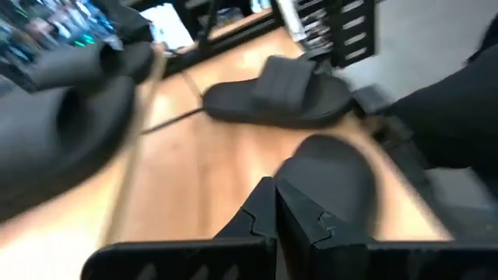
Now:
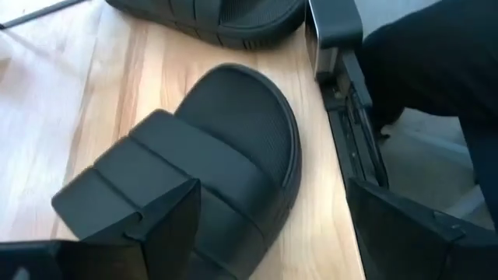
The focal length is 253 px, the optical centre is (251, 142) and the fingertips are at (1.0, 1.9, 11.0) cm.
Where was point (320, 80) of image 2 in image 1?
[375, 134]
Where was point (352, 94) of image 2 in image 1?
[399, 137]
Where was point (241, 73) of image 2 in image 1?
[324, 137]
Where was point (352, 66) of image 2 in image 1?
[395, 122]
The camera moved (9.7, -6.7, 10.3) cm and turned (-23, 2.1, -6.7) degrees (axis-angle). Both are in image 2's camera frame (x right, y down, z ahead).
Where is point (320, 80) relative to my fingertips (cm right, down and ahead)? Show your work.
In image 1: (375, 134)
Lens distortion: small
Corrected for the turn = (375, 134) rotated by (23, -2.1, 6.7) degrees = (380, 42)
Parallax in x = 380 - 320 = 60 px
Pixels from centre = 380 - 251 = 129 px
Depth = (focal length * move right - pixels from centre * move ahead) / parallax = (253 * 9.7 - 129 * 10.3) / 60 = (2454.1 - 1328.7) / 60 = 1125.4 / 60 = 18.8 cm
Right of the camera = (x - centre x) * depth / focal length = (320 - 251) * 18.8 / 253 = 5.1 cm
Down from the camera = (y - centre y) * depth / focal length = (80 - 142) * 18.8 / 253 = -4.6 cm
Offset = (right, down, depth) - fingertips = (5.1, -4.6, 18.8) - (1.0, 1.9, 11.0) = (4.1, -6.5, 7.8) cm
Between the fingers? no
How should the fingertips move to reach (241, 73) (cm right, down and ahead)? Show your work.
In image 1: (324, 137)
Lens distortion: small
Corrected for the turn = (324, 137) rotated by (23, -2.1, 6.7) degrees = (326, 39)
Parallax in x = 326 - 241 = 85 px
Pixels from centre = 326 - 251 = 75 px
Depth = (focal length * move right - pixels from centre * move ahead) / parallax = (253 * 9.7 - 75 * 10.3) / 85 = (2454.1 - 772.5) / 85 = 1681.6 / 85 = 19.8 cm
Right of the camera = (x - centre x) * depth / focal length = (241 - 251) * 19.8 / 253 = -0.8 cm
Down from the camera = (y - centre y) * depth / focal length = (73 - 142) * 19.8 / 253 = -5.4 cm
Offset = (right, down, depth) - fingertips = (-0.8, -5.4, 19.8) - (1.0, 1.9, 11.0) = (-1.8, -7.3, 8.8) cm
Between the fingers? no
